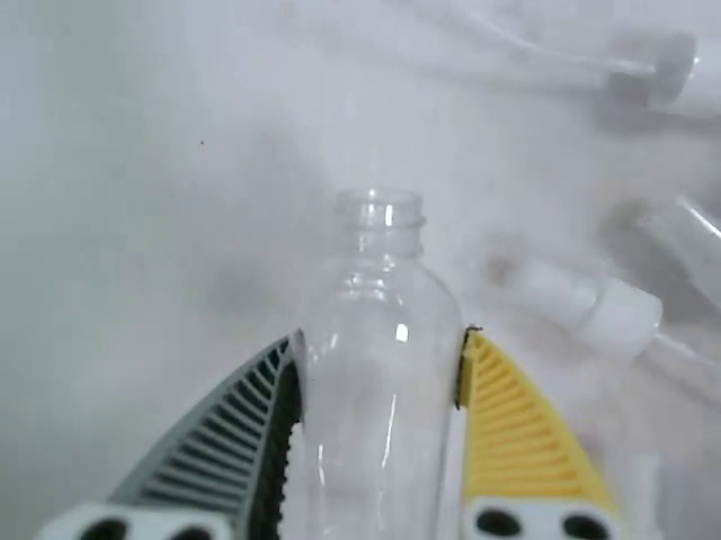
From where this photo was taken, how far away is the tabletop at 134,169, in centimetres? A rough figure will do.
Somewhere near 18 centimetres.
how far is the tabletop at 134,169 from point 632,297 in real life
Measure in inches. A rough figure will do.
roughly 7 inches
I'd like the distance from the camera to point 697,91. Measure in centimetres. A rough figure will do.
16 centimetres.
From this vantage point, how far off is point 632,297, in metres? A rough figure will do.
0.16 metres.
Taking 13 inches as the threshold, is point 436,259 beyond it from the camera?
No
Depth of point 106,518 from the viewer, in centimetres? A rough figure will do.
The camera is 7 centimetres from point 106,518.
